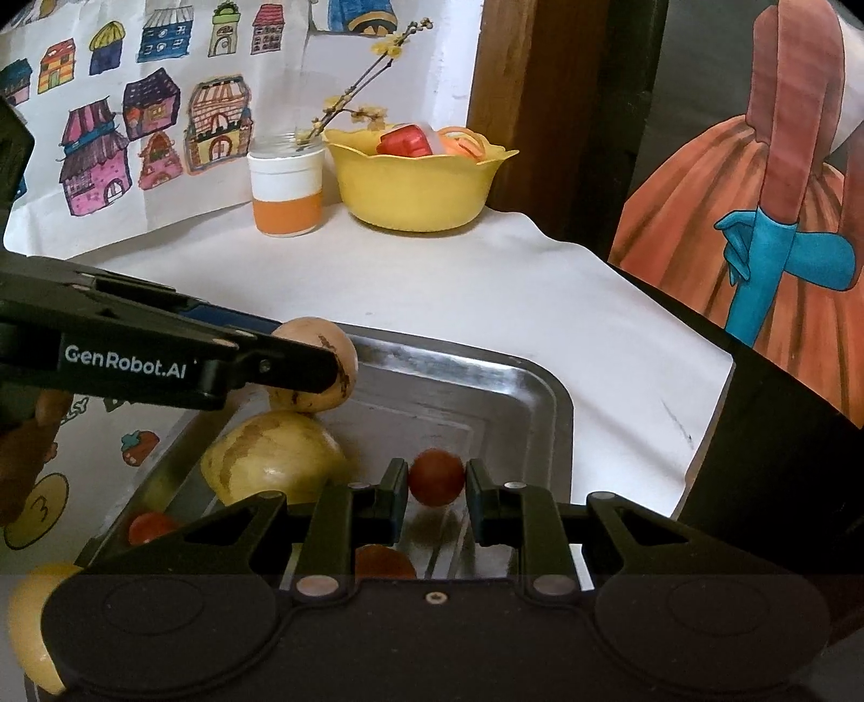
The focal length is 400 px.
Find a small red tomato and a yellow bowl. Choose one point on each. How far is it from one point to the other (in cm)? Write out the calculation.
Small red tomato: at (436, 473), depth: about 13.9 cm
Yellow bowl: at (427, 193), depth: about 36.8 cm
Gap in the image plane: about 21.1 cm
Depth gap = 36.8 - 13.9 = 22.9 cm
Total distance = sqrt(gap in the image plane^2 + depth gap^2) = sqrt(21.1^2 + 22.9^2) = 31.1 cm
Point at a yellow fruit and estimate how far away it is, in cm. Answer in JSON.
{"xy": [283, 452], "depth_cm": 13.7}
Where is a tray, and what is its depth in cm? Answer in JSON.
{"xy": [424, 393], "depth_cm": 24.0}
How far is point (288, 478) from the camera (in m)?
0.14
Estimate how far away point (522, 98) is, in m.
0.42
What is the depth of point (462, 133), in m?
0.42
